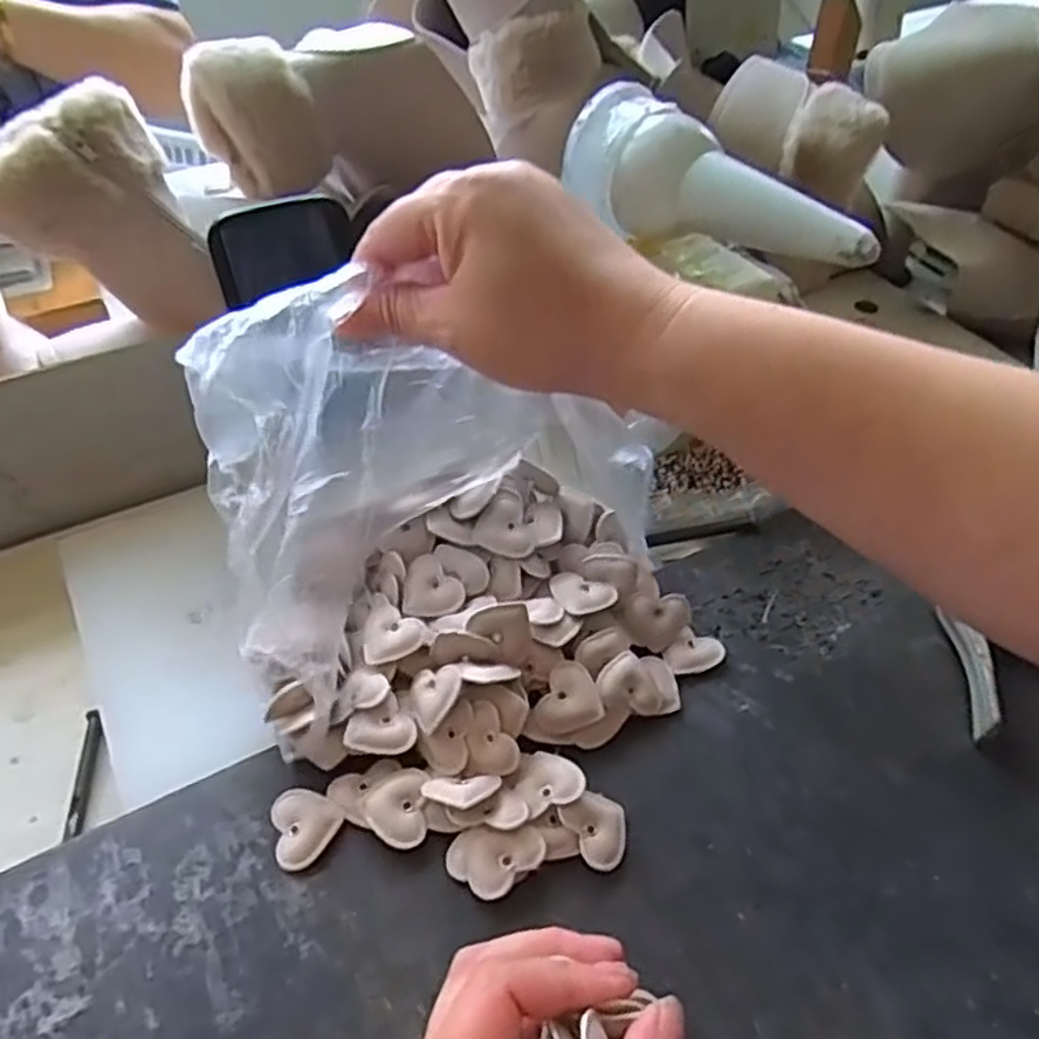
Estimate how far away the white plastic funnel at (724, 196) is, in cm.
45.3
